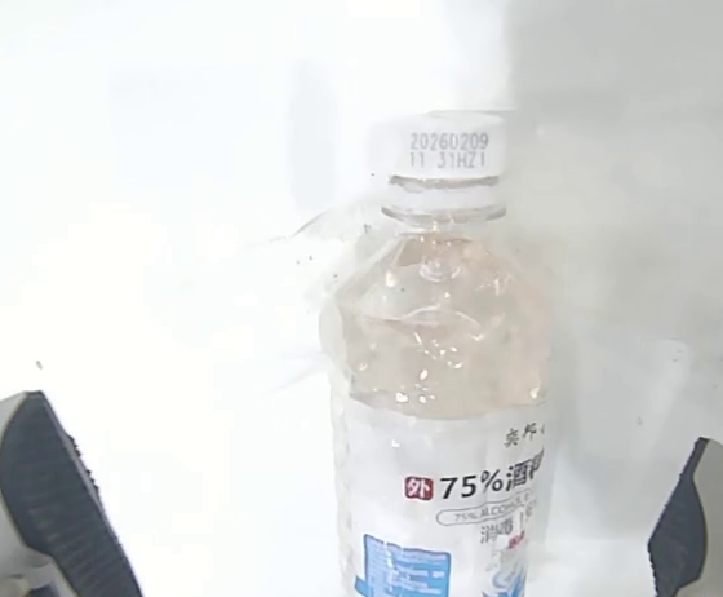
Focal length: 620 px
camera-to-spot at pixel column 143, row 540 distance: 0.279 m
the white cap seen at column 446, row 151 depth (from camera): 0.148 m
closer: the spot at pixel column 697, row 575 or the spot at pixel column 416, row 491: the spot at pixel column 697, row 575
depth at the spot at pixel column 482, row 189: 0.152 m
depth offset the spot at pixel column 239, row 167 relative to the spot at pixel column 712, row 514: 0.109 m
depth reading for the spot at pixel column 413, row 308: 0.156 m
